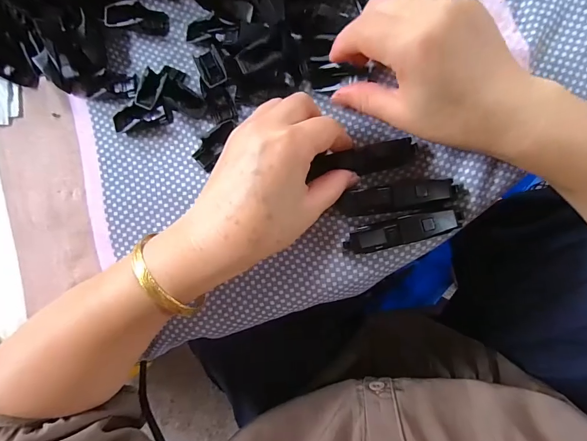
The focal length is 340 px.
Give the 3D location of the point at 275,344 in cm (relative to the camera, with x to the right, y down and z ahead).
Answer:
(-2.0, 14.5, 39.4)

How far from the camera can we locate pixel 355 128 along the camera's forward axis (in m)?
0.248

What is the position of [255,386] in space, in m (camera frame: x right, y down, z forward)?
(-0.041, 0.185, 0.374)

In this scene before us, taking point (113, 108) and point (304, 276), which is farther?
point (113, 108)

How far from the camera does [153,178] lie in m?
0.266

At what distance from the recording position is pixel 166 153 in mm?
268

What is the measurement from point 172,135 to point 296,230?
136mm

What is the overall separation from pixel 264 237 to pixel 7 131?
25.0cm

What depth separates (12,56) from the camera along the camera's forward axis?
278mm

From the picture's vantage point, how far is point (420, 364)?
347mm

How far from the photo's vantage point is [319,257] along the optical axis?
244mm

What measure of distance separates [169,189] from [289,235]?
4.61 inches

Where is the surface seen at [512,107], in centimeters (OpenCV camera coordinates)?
(12.1, -6.2, 18.2)

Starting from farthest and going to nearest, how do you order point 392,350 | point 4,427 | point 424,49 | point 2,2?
point 392,350, point 2,2, point 4,427, point 424,49

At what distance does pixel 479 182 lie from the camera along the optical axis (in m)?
0.228

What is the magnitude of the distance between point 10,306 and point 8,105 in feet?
0.549

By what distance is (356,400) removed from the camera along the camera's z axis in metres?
0.259

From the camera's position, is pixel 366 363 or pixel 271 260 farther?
pixel 366 363

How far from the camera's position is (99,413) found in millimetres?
236

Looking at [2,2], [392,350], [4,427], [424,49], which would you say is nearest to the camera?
[424,49]

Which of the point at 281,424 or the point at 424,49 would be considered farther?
the point at 281,424

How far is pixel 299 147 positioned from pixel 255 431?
0.676 ft

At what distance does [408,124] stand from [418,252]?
0.297 ft
